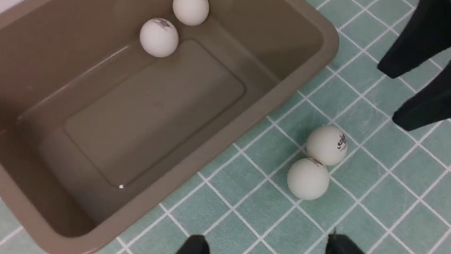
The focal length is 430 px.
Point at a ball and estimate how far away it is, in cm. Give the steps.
Pixel: (308, 178)
Edge pixels: (301, 199), (314, 159)
Size in pixels = sqrt((314 - 301)**2 + (199 - 159)**2) = 42 px
Actual size ~ 3.8 cm
Depth = focal length * actual size / size in pixels = 430 * 3.8 / 42 = 38.9 cm
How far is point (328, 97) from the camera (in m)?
0.464
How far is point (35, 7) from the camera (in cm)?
37.1
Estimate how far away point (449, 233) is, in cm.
40.8
